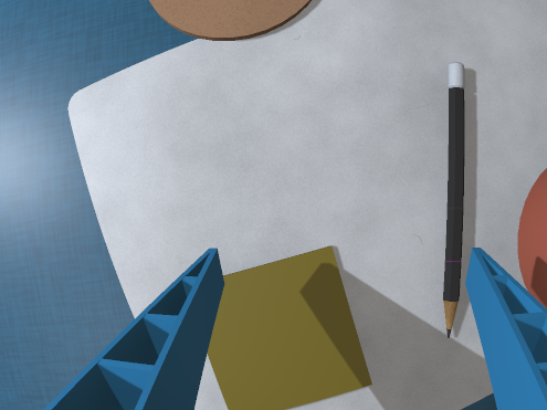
Estimate the distance from the camera to the pencil at <454, 192>. Looks like 17.9cm.
The tile at <285, 336> — depth? Approximately 18.6cm.
The pencil at <454, 192> and the tile at <285, 336>: distance? Roughly 9.7cm in a straight line.
Quick check: how far is the spot at pixel <407, 143> from the spot at pixel <65, 250>? I get 16.6cm.
So is the spot at pixel <39, 277> further from the camera than 43cm, would you say? no
does the spot at pixel <290, 214> exceed 30cm in distance from the camera no
Next, the distance between the spot at pixel <224, 82> and the spot at pixel <211, 100>. It comes to 1.0cm.
